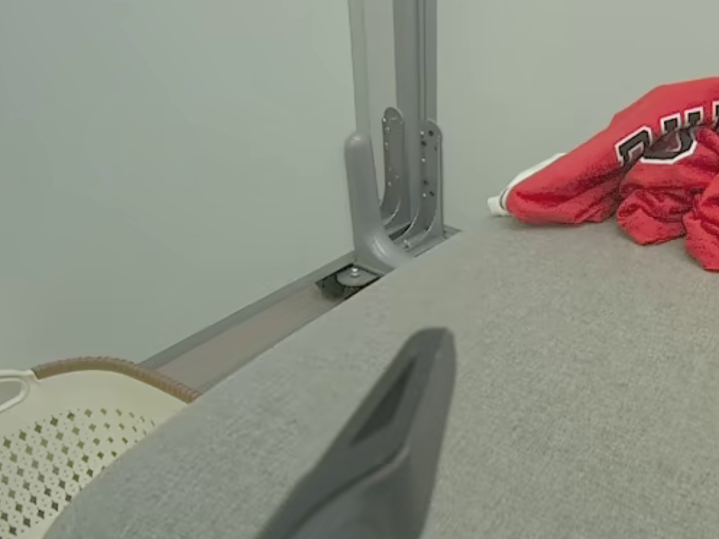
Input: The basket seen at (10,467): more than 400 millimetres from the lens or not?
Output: yes
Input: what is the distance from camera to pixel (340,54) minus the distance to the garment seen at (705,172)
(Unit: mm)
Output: 502 millimetres
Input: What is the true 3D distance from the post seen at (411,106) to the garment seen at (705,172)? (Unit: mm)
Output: 666 millimetres
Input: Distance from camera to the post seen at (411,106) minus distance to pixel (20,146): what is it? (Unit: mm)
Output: 361 millimetres
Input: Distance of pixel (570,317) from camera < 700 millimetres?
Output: yes
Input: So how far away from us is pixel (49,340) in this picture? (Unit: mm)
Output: 741 millimetres
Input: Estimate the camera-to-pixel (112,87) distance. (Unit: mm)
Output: 717 millimetres
